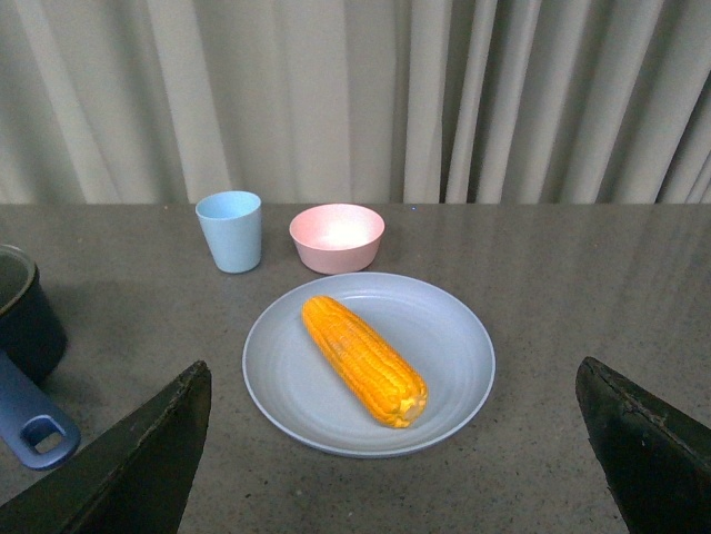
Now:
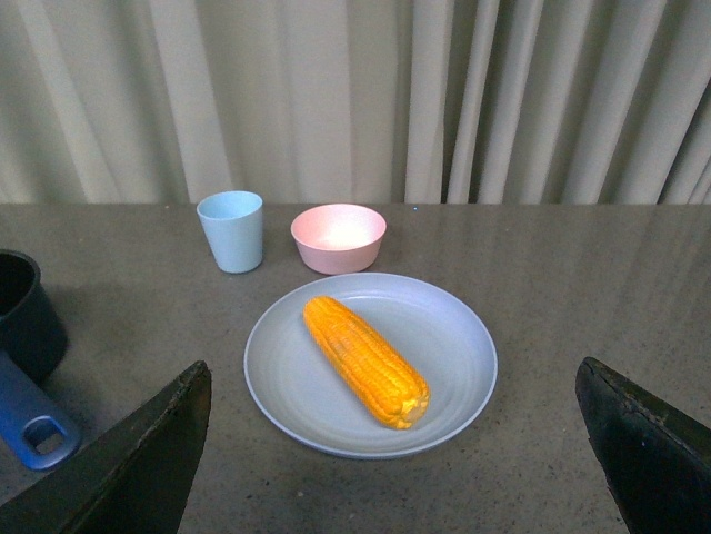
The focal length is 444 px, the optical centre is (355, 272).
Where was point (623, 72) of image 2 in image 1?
[621, 72]
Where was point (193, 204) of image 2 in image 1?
[192, 204]
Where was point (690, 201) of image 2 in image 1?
[688, 200]
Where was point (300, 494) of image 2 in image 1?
[299, 493]
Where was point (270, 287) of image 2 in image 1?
[269, 287]
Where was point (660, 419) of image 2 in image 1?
on the gripper
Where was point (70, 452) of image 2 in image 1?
[69, 451]
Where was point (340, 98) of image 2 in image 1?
[338, 98]
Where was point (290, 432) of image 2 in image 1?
[288, 431]
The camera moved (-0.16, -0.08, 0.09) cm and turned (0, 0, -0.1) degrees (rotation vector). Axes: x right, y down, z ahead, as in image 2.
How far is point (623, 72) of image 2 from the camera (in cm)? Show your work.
Same point in image 1: (621, 72)
Lens distortion: small
Corrected for the turn = (621, 72) rotated by (0, 0, 0.1) degrees = (621, 72)
Disparity in x = 621 - 623 = -2 px, too small to triangulate
Estimated depth ≈ 59.7 cm
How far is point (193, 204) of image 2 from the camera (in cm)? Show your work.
Same point in image 1: (192, 204)
Lens distortion: small
Corrected for the turn = (192, 204) rotated by (0, 0, 0.1) degrees = (192, 204)
Disparity in x = 192 - 193 = -1 px, too small to triangulate
Estimated depth ≈ 73.3 cm
